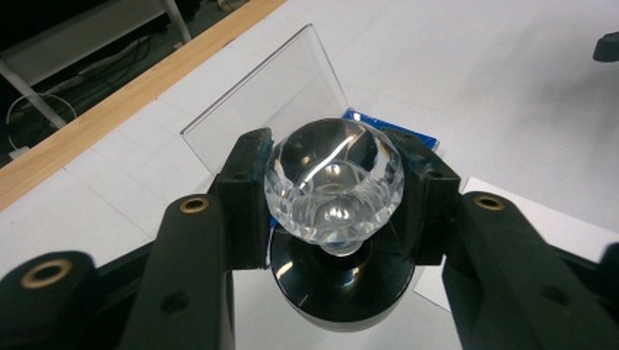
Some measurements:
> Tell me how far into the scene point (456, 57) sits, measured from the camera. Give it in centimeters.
about 35 centimeters
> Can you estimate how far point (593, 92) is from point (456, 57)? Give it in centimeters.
about 13 centimeters
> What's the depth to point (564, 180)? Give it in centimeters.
about 24 centimeters
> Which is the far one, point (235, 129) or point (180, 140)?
point (180, 140)
